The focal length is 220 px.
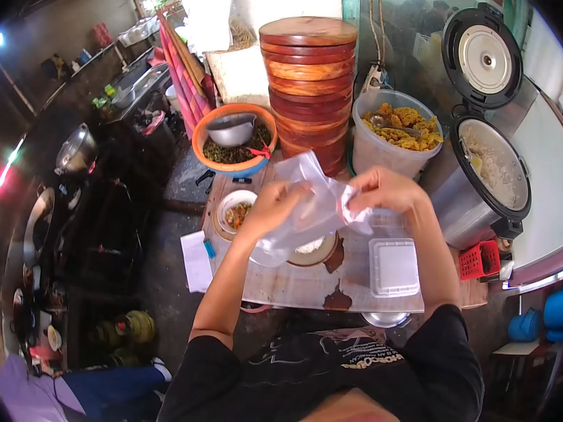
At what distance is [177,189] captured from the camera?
175.4 cm

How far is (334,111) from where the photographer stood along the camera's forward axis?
52.4 cm

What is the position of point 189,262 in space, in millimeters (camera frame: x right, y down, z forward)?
(-332, 187, 722)

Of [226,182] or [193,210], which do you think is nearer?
[226,182]

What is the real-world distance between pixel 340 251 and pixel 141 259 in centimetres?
153.3

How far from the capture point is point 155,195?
5.588 ft

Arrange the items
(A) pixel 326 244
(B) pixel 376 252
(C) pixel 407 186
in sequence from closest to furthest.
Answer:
(C) pixel 407 186 < (B) pixel 376 252 < (A) pixel 326 244

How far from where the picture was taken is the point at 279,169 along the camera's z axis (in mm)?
386

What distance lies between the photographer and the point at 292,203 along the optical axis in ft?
1.070

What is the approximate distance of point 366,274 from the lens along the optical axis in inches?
25.60

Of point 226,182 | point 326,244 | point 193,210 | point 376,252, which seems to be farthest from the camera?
point 193,210

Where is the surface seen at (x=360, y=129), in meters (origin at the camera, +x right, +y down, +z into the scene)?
(0.232, -0.238, 0.571)

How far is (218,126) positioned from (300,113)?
41.0 cm

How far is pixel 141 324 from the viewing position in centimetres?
112.0

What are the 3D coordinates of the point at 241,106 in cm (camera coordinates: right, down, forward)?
(-15.9, -42.1, 79.4)

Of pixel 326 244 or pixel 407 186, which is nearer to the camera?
pixel 407 186

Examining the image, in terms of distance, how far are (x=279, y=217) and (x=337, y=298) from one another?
42.9cm

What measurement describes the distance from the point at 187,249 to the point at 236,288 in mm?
477

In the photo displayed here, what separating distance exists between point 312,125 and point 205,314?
0.523m

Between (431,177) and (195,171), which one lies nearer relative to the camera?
(431,177)

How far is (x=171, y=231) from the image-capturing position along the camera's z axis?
64.97 inches

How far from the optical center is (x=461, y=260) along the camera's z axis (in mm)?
575

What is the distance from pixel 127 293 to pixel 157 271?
1.194 feet
